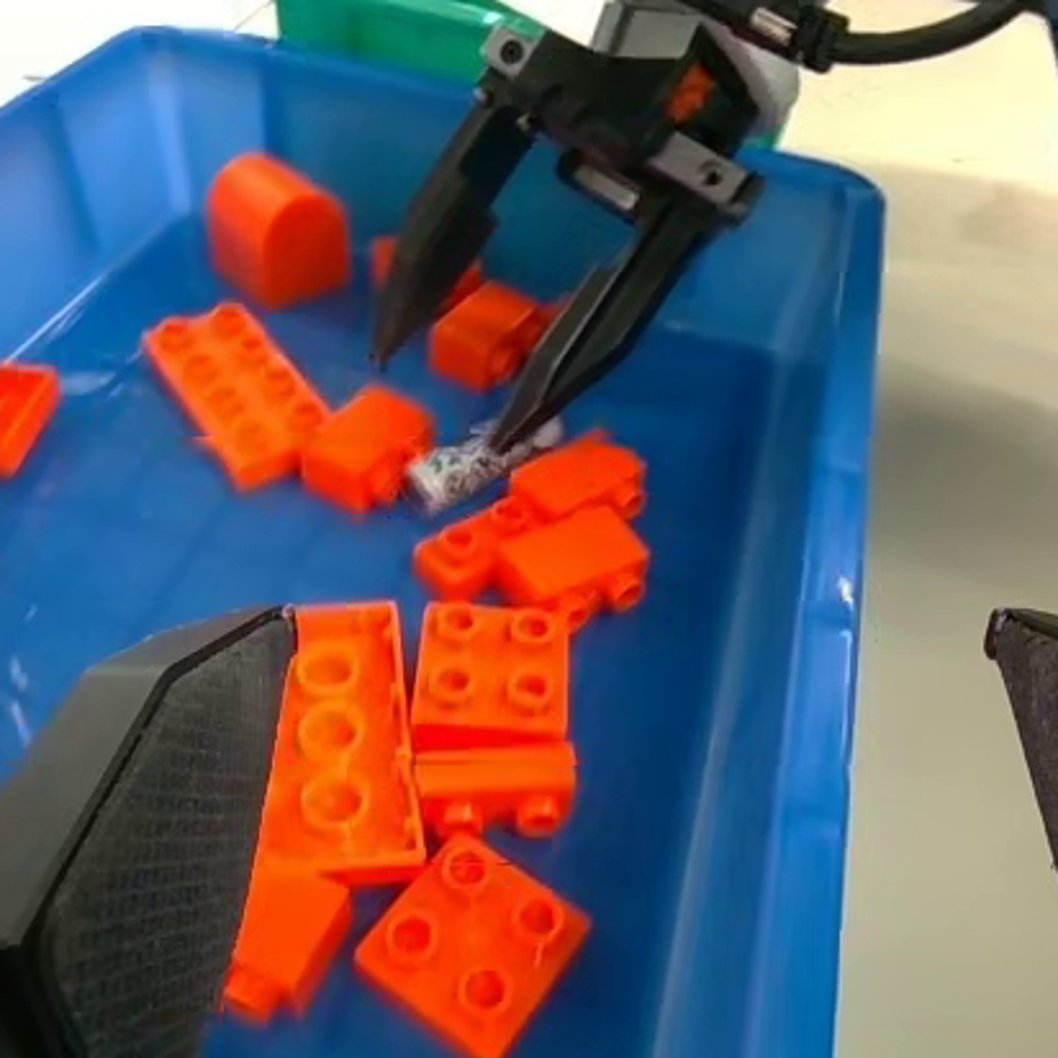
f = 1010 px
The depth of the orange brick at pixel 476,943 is 17.2 centimeters.
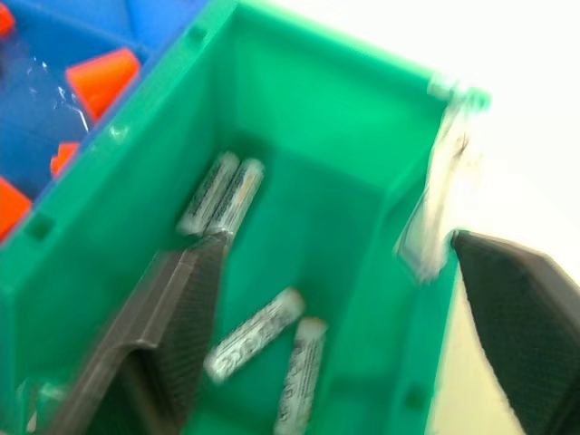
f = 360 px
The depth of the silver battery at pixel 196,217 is 17.3 centimeters.
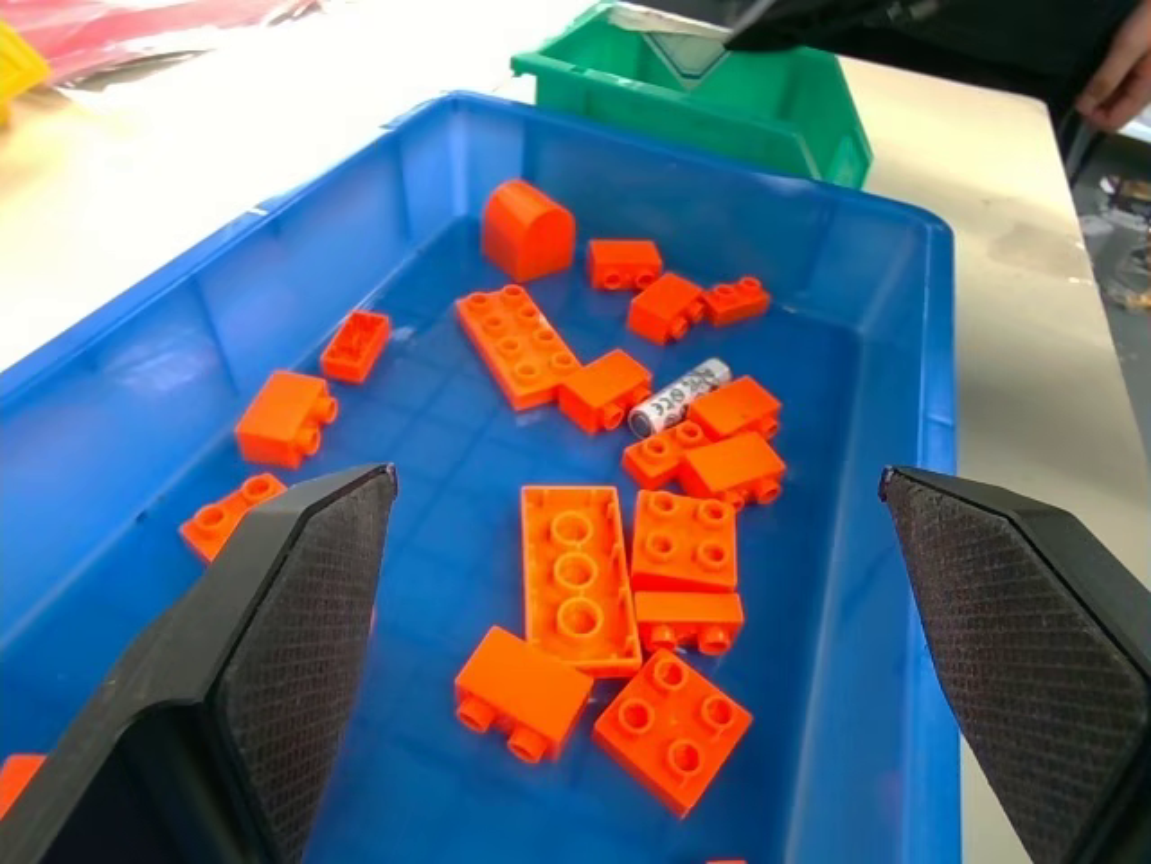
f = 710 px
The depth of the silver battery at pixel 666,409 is 25.2 centimeters.
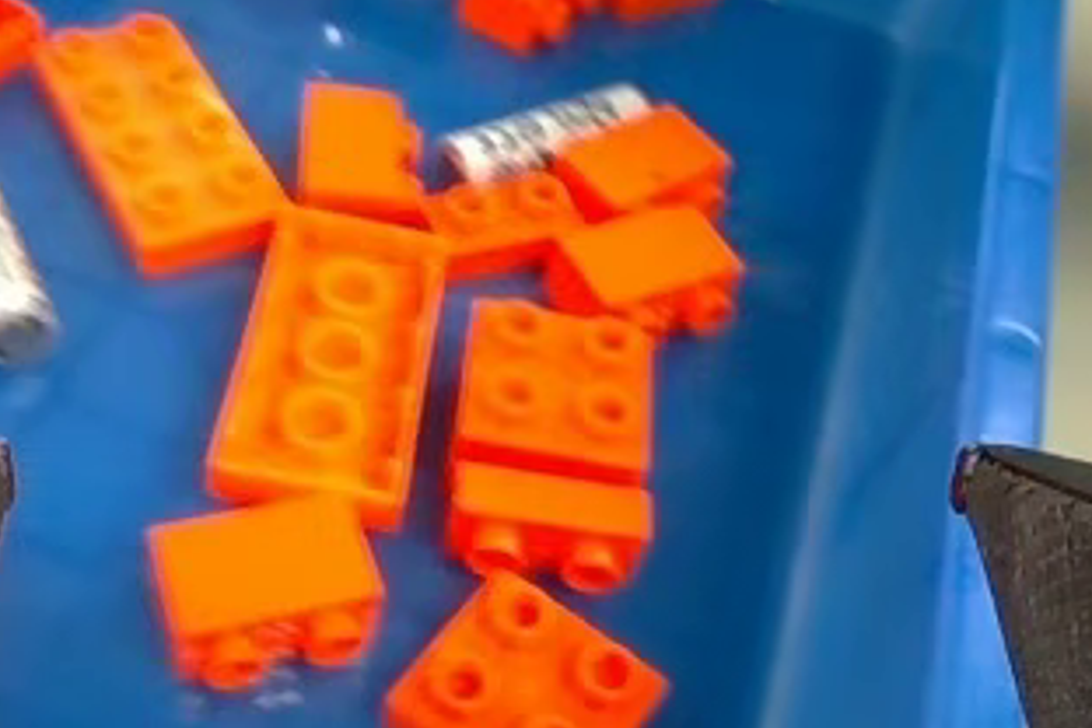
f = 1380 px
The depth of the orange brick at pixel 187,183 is 25.3 centimeters.
